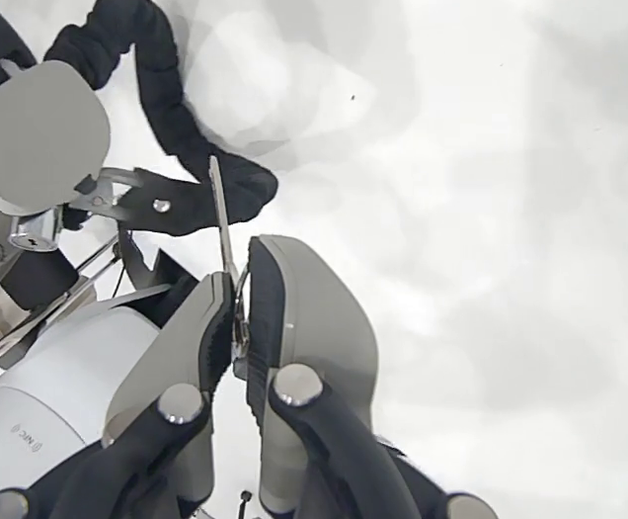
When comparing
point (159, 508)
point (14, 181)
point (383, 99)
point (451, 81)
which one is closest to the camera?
point (159, 508)

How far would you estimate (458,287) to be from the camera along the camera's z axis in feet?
1.188

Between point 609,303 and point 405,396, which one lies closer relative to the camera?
point 609,303

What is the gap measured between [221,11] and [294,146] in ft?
0.343

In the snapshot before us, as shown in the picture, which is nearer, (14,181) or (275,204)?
(14,181)

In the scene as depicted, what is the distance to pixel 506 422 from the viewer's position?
1.373 feet

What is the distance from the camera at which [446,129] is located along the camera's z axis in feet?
0.984

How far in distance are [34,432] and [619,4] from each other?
22.99 inches

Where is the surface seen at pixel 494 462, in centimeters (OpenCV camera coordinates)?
(16.8, 19.3, 45.5)

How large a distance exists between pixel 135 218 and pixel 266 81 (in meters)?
0.178

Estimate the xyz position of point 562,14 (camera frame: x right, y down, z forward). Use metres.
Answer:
(0.120, -0.119, 0.241)

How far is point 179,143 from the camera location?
0.384 m

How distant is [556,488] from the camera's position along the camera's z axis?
0.436 meters

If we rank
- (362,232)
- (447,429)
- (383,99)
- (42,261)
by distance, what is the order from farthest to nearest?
(42,261), (447,429), (362,232), (383,99)

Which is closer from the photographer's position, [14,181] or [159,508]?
[159,508]

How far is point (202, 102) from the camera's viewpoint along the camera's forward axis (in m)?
0.369

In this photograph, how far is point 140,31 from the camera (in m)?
0.315

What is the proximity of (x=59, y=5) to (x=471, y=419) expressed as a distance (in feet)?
1.676

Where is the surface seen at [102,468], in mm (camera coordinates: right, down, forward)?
(-32, 31, 66)

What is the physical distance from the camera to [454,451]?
47.5 centimetres

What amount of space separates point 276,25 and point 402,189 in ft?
0.448

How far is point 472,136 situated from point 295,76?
12.2 centimetres

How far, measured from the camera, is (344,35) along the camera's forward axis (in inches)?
11.54
